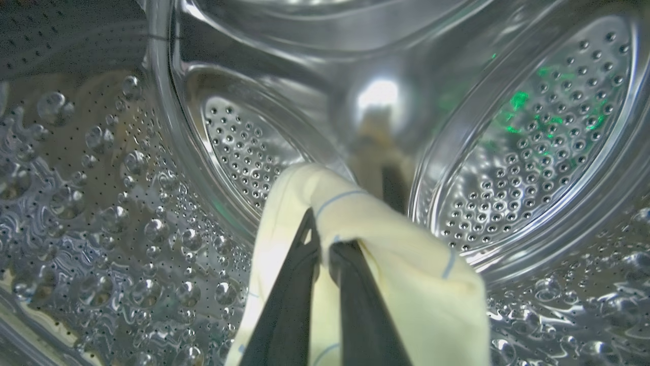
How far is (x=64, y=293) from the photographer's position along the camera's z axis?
0.166m

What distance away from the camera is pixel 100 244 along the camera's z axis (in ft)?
0.643

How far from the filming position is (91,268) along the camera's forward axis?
18.6 cm

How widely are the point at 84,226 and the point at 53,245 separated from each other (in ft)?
0.078

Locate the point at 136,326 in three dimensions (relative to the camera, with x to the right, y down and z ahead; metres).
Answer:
(-0.155, 0.122, 0.196)

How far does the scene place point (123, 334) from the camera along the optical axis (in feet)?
0.613

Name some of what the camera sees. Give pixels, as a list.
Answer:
- pale yellow garment (421, 290)

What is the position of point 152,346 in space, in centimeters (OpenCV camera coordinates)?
(-14.2, 13.9, 19.7)

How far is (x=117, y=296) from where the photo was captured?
19.5cm

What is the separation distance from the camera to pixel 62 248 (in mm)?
172

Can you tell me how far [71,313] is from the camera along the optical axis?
0.546 ft

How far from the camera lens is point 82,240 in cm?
18.5
